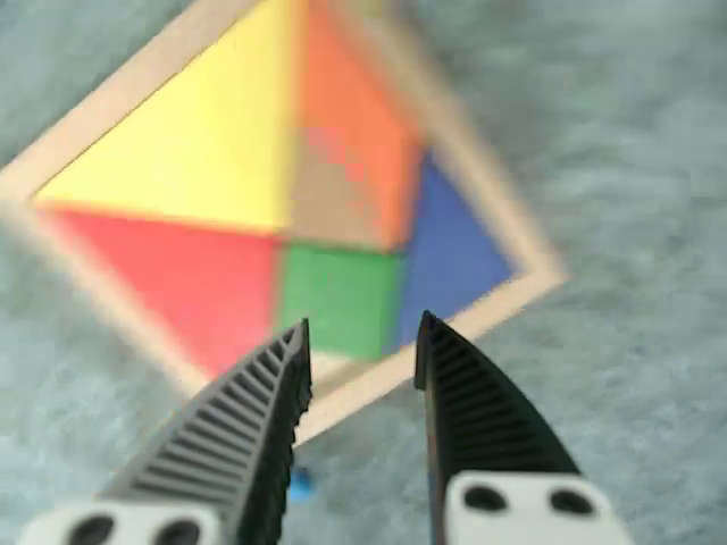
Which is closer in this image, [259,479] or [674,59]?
[259,479]

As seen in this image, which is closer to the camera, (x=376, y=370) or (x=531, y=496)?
(x=531, y=496)

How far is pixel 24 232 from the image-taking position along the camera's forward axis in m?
0.16

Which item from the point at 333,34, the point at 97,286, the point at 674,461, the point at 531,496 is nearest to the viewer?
the point at 531,496

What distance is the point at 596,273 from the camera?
16.5cm

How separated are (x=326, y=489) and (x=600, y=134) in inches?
5.97

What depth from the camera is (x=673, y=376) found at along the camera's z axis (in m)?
0.18

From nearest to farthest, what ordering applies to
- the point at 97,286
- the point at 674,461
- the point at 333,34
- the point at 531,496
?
the point at 531,496 → the point at 333,34 → the point at 97,286 → the point at 674,461

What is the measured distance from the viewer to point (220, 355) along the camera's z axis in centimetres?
16.6

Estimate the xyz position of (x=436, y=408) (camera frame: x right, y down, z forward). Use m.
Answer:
(0.014, 0.025, 0.097)

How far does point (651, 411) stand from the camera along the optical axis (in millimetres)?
181

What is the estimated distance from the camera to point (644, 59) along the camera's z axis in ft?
0.48

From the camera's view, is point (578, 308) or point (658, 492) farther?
point (658, 492)

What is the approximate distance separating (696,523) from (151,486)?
21.0 cm

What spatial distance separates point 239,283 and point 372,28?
0.08m

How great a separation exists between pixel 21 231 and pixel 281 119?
0.293 feet

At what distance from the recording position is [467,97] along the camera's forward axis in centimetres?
14.8

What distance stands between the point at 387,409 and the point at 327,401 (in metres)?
0.02

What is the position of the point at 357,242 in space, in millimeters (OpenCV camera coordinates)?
(-1, -10, 155)

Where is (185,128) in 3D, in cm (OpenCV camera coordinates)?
(-4.9, -4.1, 14.4)

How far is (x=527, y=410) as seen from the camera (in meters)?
0.09

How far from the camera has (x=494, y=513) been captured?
2.84 inches

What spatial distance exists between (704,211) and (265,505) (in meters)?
0.15
